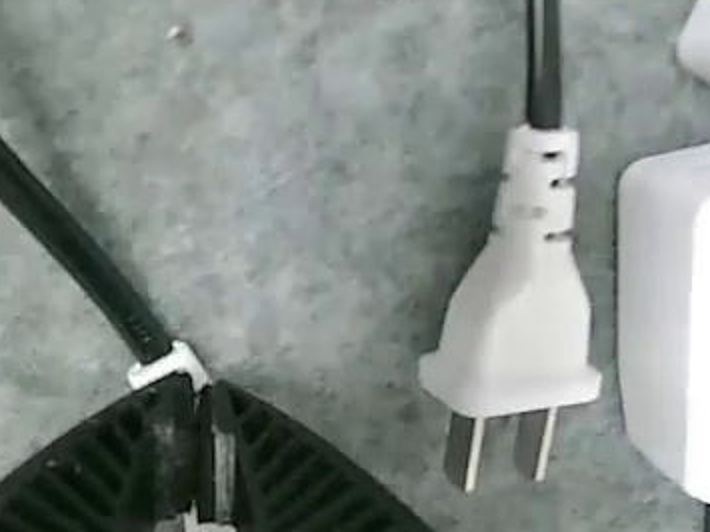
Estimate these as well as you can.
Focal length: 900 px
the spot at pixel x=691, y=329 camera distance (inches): 5.1
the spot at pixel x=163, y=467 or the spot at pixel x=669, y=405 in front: spot at pixel x=163, y=467
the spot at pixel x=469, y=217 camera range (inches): 5.2
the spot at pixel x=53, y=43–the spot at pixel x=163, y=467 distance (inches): 2.1
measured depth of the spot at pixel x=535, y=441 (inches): 5.5
